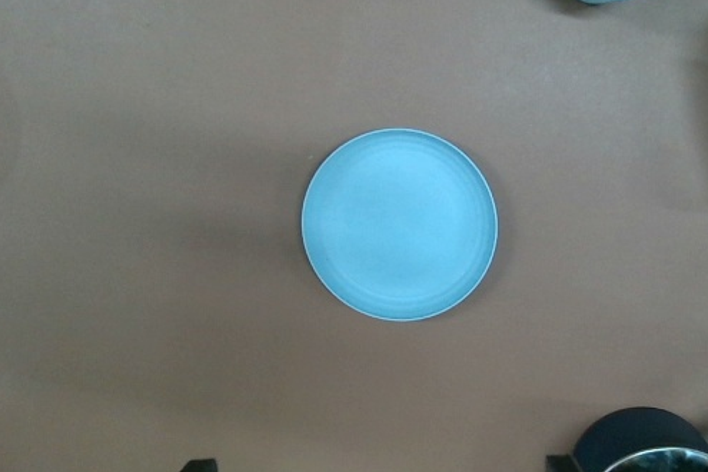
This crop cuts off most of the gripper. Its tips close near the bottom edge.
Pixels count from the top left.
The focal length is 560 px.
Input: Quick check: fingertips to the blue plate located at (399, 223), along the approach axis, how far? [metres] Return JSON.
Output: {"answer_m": 0.430}
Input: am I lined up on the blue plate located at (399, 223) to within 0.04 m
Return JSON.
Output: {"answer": false}
